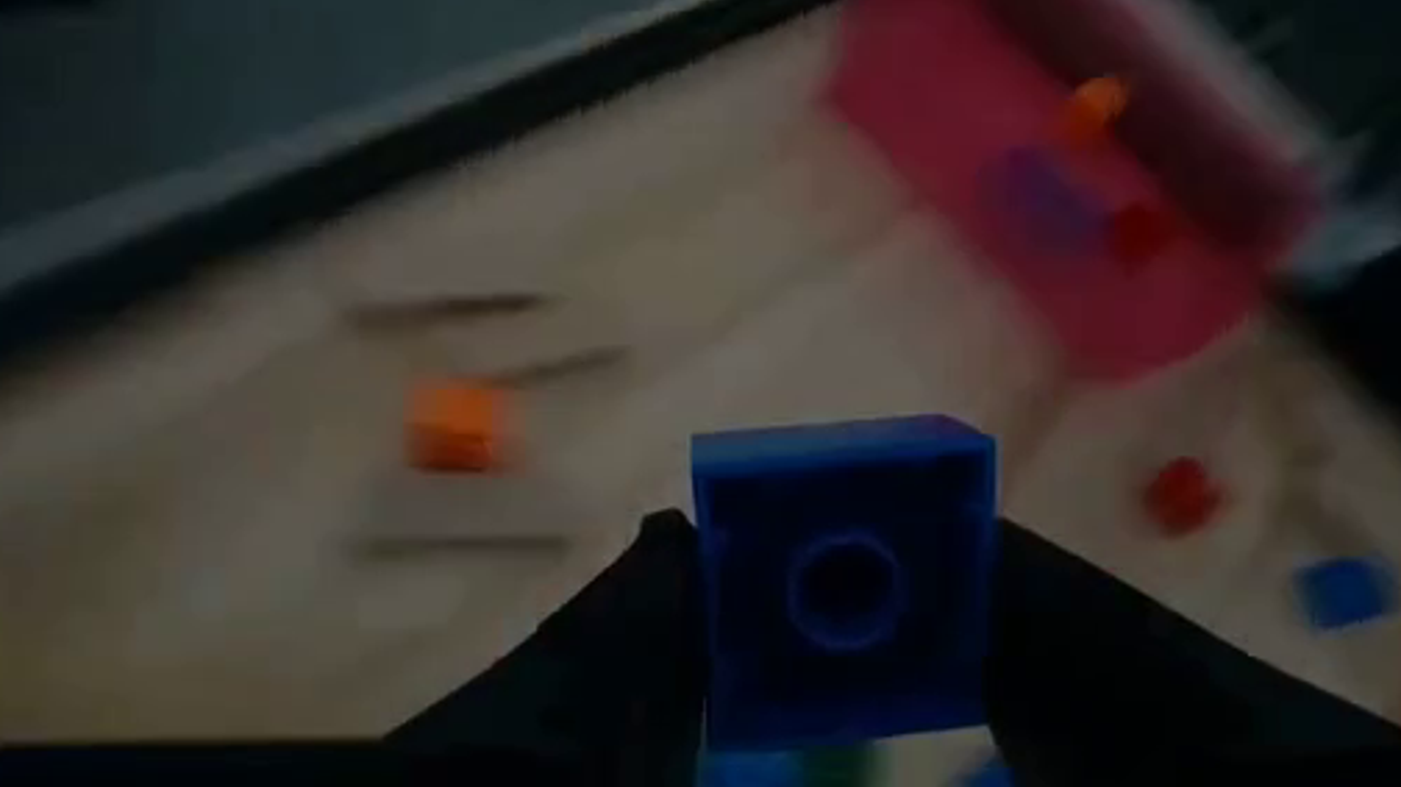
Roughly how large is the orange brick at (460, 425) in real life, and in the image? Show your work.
Real size ≈ 3.4 cm
Endpoints: (407, 425), (507, 425)
Size in the image = 507 - 407 = 100 px
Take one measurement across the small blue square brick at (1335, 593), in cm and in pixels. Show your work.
Real size ≈ 4.4 cm
Endpoints: (1305, 604), (1389, 576)
Size in the image = sqrt((1389 - 1305)^2 + (604 - 576)^2) = 89 px
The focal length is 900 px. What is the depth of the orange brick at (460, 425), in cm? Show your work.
Distance = focal length * real size / size in the image = 900 * 3.4 / 100 = 30.6 cm
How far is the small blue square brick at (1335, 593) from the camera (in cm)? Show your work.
Distance = focal length * real size / size in the image = 900 * 4.4 / 89 = 44.5 cm
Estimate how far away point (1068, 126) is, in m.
0.546
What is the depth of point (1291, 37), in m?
2.374
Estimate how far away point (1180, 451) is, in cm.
47.9
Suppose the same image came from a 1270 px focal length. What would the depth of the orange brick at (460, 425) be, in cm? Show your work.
Distance = focal length * real size / size in the image = 1270 * 3.4 / 100 = 43.2 cm
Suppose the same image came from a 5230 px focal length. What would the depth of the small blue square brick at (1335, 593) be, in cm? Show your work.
Distance = focal length * real size / size in the image = 5230 * 4.4 / 89 = 258.6 cm
